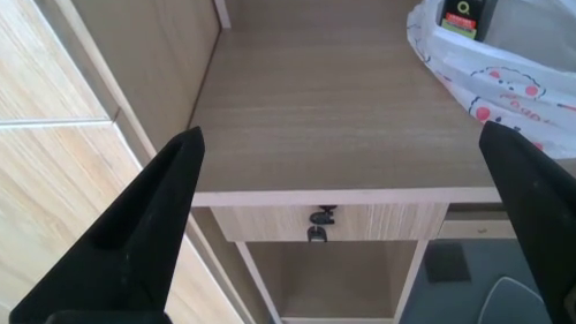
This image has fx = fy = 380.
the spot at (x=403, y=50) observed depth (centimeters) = 54
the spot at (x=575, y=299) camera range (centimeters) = 8
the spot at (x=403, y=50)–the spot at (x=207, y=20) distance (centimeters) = 29
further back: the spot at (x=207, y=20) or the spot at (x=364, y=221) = spot at (x=207, y=20)
